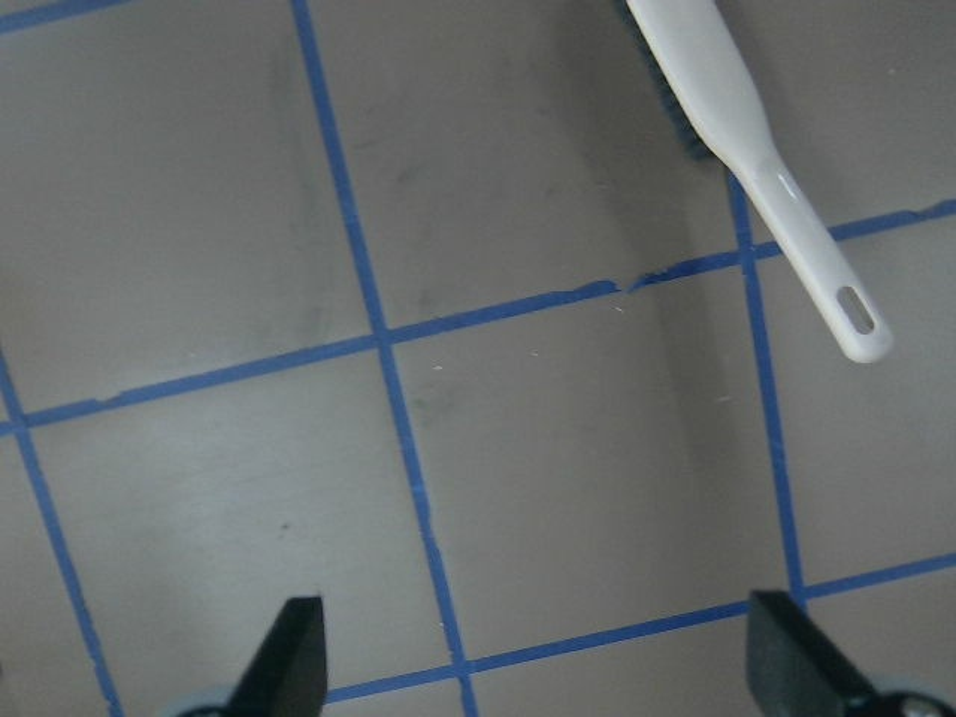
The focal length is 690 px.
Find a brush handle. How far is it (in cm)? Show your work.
Pixel: (847, 309)
Edges: (759, 163), (878, 358)
Span in the image = √((878 - 759)² + (358 - 163)²) = 228 px
Physical span ≈ 12.2 cm
Distance = focal length × physical span / span in the image = 690 × 12.2 / 228 = 36.9 cm
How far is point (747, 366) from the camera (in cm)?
45.5
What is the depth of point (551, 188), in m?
0.435
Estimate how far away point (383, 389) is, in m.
0.454
